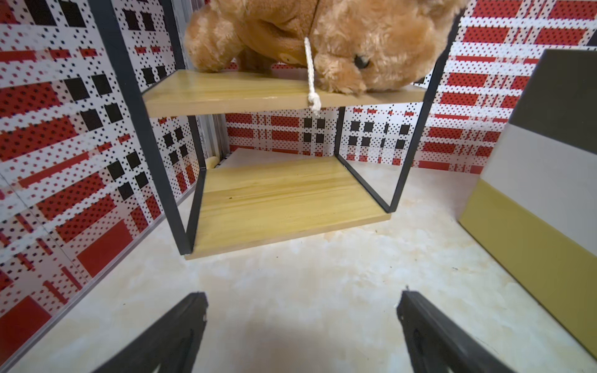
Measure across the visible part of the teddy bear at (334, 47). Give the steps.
True size ≈ 28.9 cm
Endpoints: (185, 47), (445, 47)
Size in the image = 445 - 185 = 260 px
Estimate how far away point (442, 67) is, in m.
0.218
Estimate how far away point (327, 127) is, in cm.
49.1
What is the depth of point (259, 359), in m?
0.180
